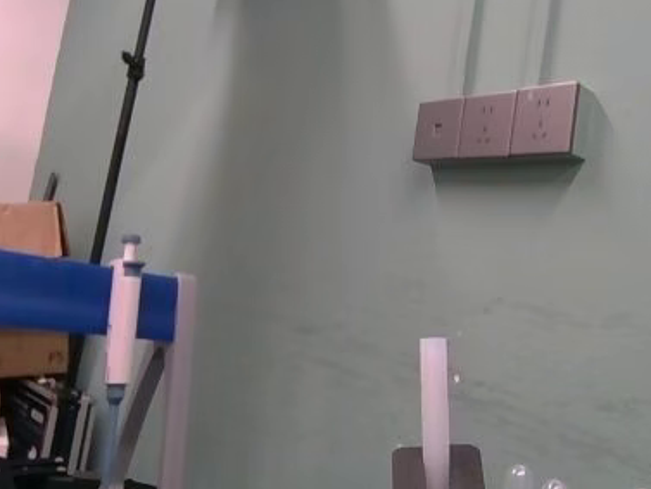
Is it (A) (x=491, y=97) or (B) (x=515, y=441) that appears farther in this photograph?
(A) (x=491, y=97)

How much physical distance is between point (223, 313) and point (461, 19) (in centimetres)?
73.4

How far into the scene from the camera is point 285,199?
4.184 ft

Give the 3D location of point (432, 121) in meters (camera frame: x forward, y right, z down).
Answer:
(0.948, 0.152, -0.173)

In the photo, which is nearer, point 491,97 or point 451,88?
point 491,97

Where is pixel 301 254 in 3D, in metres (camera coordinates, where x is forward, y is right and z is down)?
(1.208, -0.040, 0.018)

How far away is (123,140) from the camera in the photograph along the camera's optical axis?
3.984 feet

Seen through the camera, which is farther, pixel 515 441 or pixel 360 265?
pixel 360 265

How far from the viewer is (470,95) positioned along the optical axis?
0.949m

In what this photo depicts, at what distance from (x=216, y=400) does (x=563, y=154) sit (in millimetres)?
859

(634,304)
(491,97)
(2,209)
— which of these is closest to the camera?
(634,304)

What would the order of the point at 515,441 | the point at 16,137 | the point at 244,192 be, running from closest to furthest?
1. the point at 515,441
2. the point at 244,192
3. the point at 16,137

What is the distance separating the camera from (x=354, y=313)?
107.2 centimetres

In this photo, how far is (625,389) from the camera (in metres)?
0.704

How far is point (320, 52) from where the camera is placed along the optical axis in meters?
1.267

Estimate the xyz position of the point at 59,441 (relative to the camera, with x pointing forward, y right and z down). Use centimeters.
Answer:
(127.4, -47.2, 35.2)

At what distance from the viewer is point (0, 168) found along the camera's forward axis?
8.434 feet

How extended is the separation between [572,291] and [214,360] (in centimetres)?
80.3

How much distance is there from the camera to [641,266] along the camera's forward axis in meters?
0.710

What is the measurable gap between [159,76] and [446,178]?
3.699 ft

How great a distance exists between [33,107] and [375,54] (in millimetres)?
1891

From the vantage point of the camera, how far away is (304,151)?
125.5cm

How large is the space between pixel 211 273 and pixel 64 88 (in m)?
1.432
